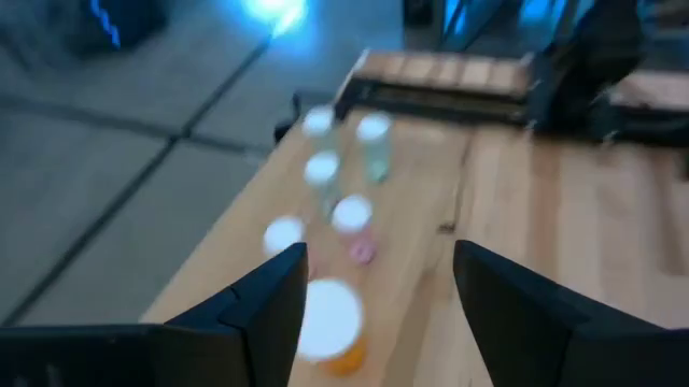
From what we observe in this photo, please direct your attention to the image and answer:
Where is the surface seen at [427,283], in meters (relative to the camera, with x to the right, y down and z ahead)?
(0.097, 0.106, 0.425)

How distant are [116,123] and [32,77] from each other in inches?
48.51

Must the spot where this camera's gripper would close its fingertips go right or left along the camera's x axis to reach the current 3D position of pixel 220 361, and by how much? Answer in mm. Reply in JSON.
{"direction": "left", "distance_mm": 29}

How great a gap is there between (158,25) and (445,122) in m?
3.399

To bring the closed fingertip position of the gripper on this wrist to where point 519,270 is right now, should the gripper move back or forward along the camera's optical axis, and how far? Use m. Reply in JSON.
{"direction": "back", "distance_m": 0.027}

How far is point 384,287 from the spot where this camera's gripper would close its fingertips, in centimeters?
17.4

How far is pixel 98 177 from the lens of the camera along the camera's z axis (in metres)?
1.933

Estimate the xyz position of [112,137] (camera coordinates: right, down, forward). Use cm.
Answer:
(-147.5, -37.5, 216.2)

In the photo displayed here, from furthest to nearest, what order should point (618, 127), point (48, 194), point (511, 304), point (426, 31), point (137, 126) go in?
point (426, 31), point (137, 126), point (48, 194), point (618, 127), point (511, 304)

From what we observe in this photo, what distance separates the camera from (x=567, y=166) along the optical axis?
50.6 centimetres

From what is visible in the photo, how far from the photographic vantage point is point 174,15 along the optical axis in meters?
3.227

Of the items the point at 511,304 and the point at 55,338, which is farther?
the point at 511,304

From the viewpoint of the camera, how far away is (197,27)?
2998mm

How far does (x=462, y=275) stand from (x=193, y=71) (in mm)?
2877

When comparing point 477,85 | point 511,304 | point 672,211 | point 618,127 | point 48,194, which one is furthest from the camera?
point 48,194

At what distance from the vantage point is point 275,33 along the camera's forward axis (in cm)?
273.6

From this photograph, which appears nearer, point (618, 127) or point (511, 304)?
point (511, 304)

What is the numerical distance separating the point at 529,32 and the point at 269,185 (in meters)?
2.444

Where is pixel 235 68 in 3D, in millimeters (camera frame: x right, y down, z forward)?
(-810, -925, 2492)

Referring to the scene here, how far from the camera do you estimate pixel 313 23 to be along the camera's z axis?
9.026 ft

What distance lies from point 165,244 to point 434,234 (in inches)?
62.38

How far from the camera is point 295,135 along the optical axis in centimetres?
40.1

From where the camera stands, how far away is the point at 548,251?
0.430 meters

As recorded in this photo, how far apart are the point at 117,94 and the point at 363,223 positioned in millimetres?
2891

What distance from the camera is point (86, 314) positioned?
140.9 cm

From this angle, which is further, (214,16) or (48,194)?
(214,16)

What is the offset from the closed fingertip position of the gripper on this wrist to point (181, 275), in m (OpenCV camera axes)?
(-0.157, 0.050, 0.196)
